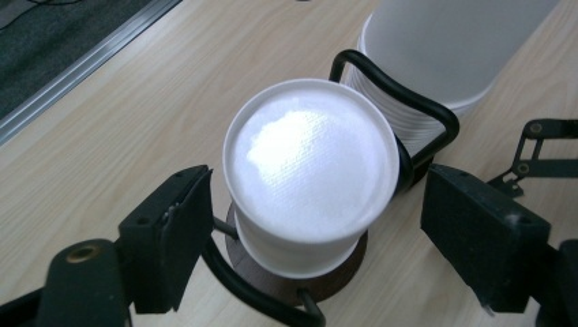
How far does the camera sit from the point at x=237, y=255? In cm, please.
21.5
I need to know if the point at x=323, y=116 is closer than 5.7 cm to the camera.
nope
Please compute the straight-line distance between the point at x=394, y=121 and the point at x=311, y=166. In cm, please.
8.7
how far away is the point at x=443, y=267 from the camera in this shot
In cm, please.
22.4
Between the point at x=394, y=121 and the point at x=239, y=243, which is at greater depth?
point at x=239, y=243
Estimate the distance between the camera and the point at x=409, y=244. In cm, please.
23.0
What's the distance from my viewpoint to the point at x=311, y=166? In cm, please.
9.8
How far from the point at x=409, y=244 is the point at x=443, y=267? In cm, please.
3.0
